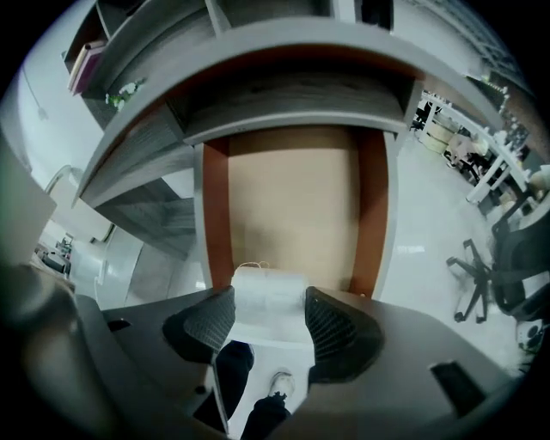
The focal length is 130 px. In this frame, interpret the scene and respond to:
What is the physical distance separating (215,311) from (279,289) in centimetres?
4.7

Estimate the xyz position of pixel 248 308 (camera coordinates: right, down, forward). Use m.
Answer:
(-0.021, 0.069, 0.090)

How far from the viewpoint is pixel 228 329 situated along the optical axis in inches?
3.00

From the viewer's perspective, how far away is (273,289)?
0.091 m

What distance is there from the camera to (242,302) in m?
0.090

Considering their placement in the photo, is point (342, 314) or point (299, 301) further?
point (299, 301)

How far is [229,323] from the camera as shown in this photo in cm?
7.9

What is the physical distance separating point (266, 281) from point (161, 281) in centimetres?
98.2

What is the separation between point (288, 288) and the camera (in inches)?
3.56

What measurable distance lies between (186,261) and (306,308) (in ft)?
2.987

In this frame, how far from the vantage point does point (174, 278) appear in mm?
715

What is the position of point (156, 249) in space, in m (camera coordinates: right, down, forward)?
(-0.702, 0.169, 0.598)

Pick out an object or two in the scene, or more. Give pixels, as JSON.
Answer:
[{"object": "drawer", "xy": [292, 198]}]

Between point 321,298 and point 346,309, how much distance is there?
0.062ft

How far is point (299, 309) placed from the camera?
0.287 ft

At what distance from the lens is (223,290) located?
0.270 feet

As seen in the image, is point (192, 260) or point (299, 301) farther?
point (192, 260)
